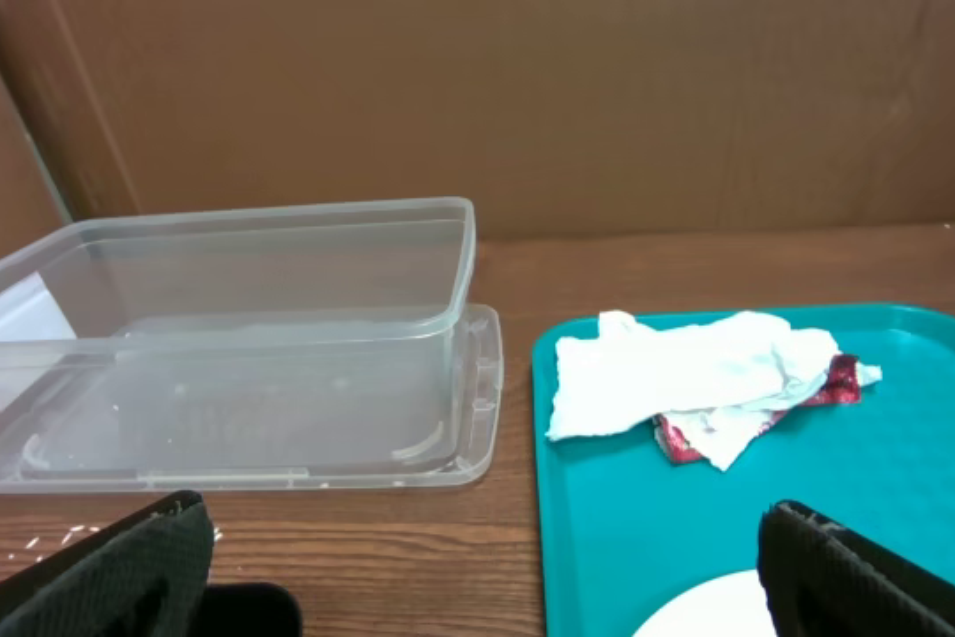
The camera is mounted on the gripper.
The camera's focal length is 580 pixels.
The lateral correction needed for the tray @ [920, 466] is to the right.
In this image, the depth of the tray is roughly 30.3 centimeters.
